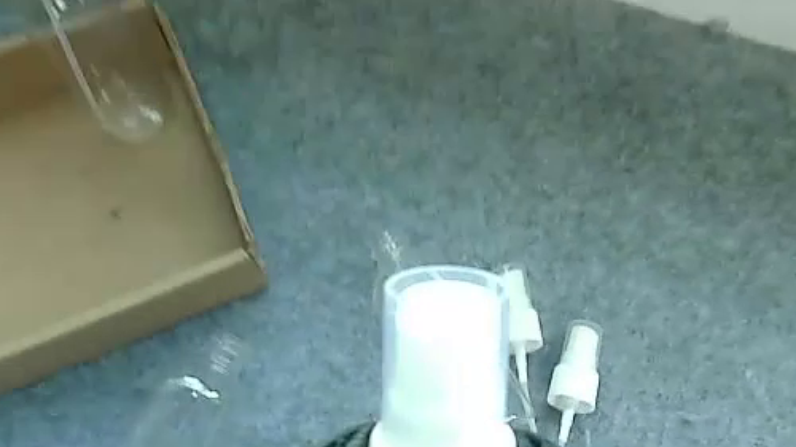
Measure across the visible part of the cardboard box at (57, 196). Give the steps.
True span ≈ 15.5 cm
Endpoints: (4, 41), (110, 349)
Apparent span = √((110 − 4)² + (349 − 41)²) = 326 px
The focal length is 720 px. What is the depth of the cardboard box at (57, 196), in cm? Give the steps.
Distance from the camera = focal length × true span / apparent span = 720 × 15.5 / 326 = 34.2 cm
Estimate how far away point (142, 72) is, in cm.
36.2
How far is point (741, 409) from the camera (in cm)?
34.6
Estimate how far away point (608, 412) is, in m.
0.34
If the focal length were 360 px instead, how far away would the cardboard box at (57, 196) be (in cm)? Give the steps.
Distance from the camera = focal length × true span / apparent span = 360 × 15.5 / 326 = 17.1 cm
